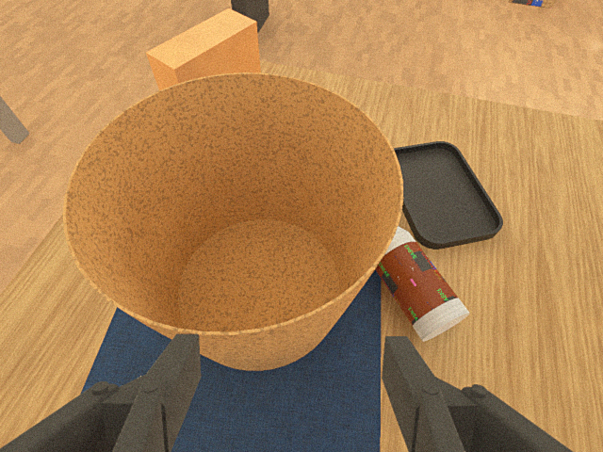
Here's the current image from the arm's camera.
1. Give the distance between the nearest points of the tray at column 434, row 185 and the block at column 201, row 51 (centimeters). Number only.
24.9
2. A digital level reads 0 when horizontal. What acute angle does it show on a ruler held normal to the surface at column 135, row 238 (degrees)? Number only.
7
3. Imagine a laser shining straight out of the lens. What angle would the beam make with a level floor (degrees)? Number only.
57
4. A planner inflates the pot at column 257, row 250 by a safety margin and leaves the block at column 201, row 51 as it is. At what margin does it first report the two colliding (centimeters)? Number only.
18.0
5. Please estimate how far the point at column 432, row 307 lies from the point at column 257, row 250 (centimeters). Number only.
18.6
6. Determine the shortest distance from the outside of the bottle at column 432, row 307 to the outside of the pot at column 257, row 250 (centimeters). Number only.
2.6
